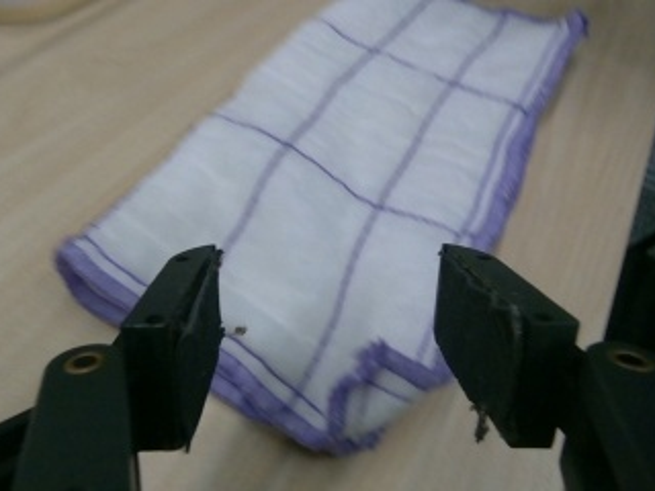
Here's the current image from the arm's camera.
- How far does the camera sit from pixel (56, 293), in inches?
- It's roughly 5.8 in from the lens.
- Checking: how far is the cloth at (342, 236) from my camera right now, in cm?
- Maybe 17.7 cm.
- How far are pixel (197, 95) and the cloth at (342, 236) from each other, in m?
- They're about 0.105 m apart.
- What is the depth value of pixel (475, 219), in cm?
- I'd estimate 19.1 cm.
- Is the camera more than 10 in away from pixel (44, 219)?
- no
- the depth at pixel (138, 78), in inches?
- Roughly 8.4 in.
